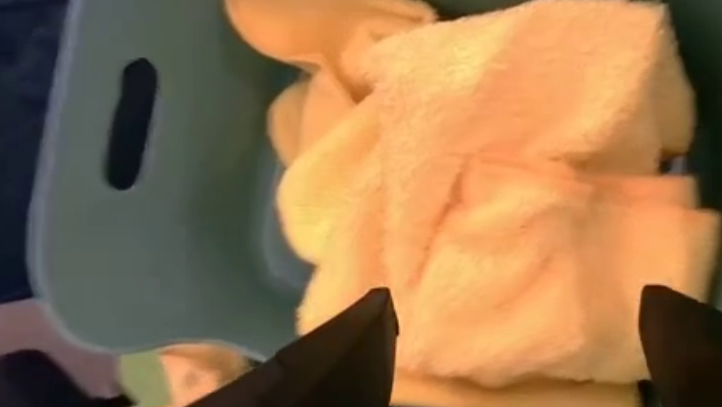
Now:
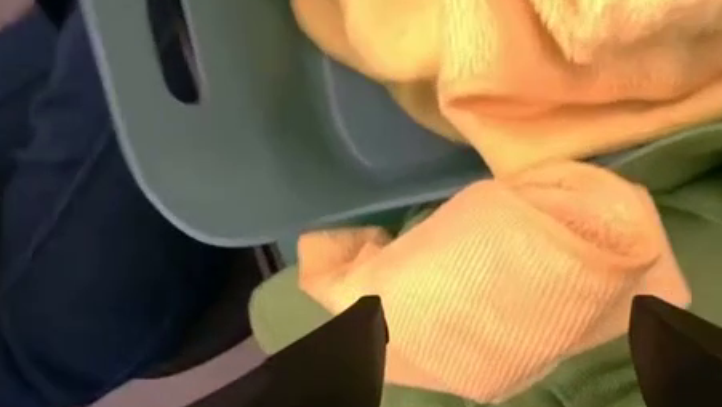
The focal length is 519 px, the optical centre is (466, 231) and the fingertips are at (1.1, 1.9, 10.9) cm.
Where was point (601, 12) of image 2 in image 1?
[418, 350]
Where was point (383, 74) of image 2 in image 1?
[292, 243]
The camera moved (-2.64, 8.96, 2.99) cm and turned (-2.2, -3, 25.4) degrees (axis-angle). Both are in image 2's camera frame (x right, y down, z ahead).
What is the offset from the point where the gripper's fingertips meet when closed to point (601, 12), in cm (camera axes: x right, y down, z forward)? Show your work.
In image 1: (418, 350)
Lens distortion: small
Corrected for the turn = (418, 350) rotated by (2.2, 3, -25.4) degrees = (495, 333)
Parallax in y = 333 - 12 = 321 px
Pixels from centre = 333 - 231 = 102 px
Depth = (focal length * move down - pixels from centre * move ahead) / parallax = (519 * 8.96 - 102 * 2.99) / 321 = (4650.24 - 304.98) / 321 = 4345.26 / 321 = 13.5 cm
Right of the camera = (x - centre x) * depth / focal length = (601 - 466) * 13.5 / 519 = 3.5 cm
Down from the camera = (y - centre y) * depth / focal length = (12 - 231) * 13.5 / 519 = -5.7 cm
Offset = (right, down, depth) - fingertips = (3.5, -5.7, 13.5) - (1.1, 1.9, 10.9) = (2.4, -7.6, 2.6) cm
Would the fingertips close on that exact spot? no
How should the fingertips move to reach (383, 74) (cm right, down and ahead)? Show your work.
In image 1: (292, 243)
Lens distortion: small
Corrected for the turn = (292, 243) rotated by (2.2, 3, -25.4) degrees = (338, 290)
Parallax in y = 290 - 74 = 216 px
Pixels from centre = 290 - 231 = 59 px
Depth = (focal length * move down - pixels from centre * move ahead) / parallax = (519 * 8.96 - 59 * 2.99) / 216 = (4650.24 - 176.41) / 216 = 4473.83 / 216 = 20.7 cm
Right of the camera = (x - centre x) * depth / focal length = (383 - 466) * 20.7 / 519 = -3.3 cm
Down from the camera = (y - centre y) * depth / focal length = (74 - 231) * 20.7 / 519 = -6.3 cm
Offset = (right, down, depth) - fingertips = (-3.3, -6.3, 20.7) - (1.1, 1.9, 10.9) = (-4.4, -8.2, 9.8) cm
Would the fingertips close on that exact spot? no
